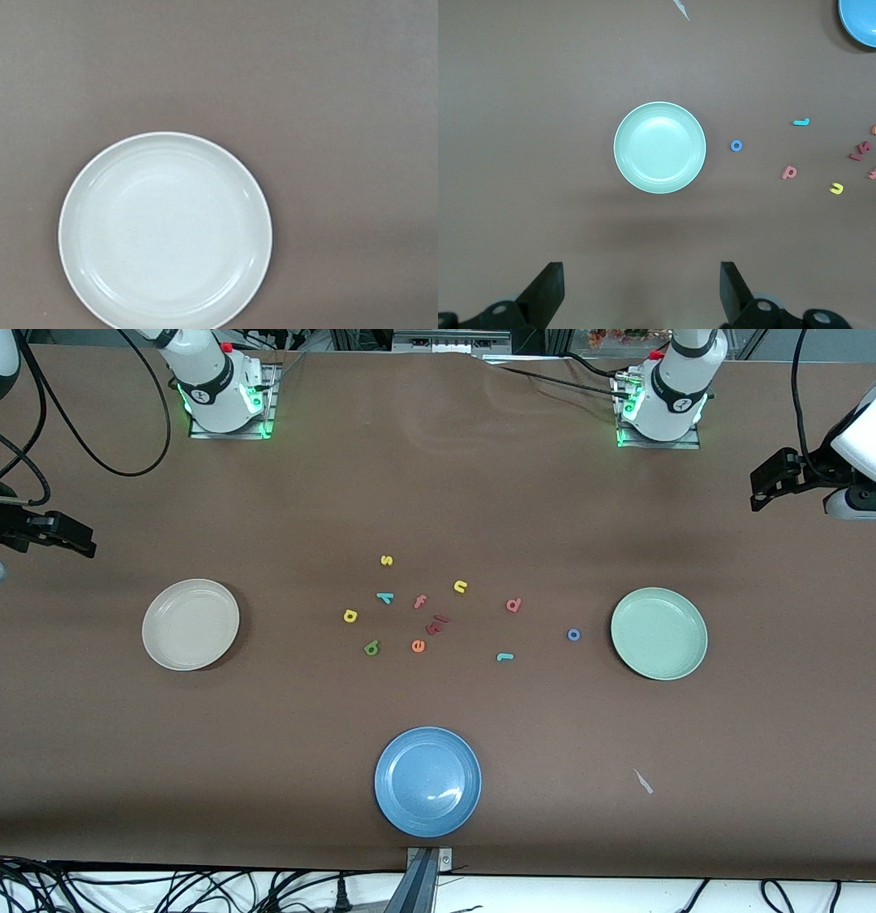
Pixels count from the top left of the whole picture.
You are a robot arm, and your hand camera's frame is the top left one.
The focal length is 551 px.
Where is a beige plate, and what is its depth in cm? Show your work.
Position in the image: (164, 235)
Opposite edges: (57, 236), (273, 236)
Size in the image = 273 - 57 = 216 px
Real size: about 20.1 cm
Depth = focal length * real size / size in the image = 551 * 20.1 / 216 = 51.3 cm
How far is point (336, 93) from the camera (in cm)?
50.5
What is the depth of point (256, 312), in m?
0.549
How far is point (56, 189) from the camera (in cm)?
52.3
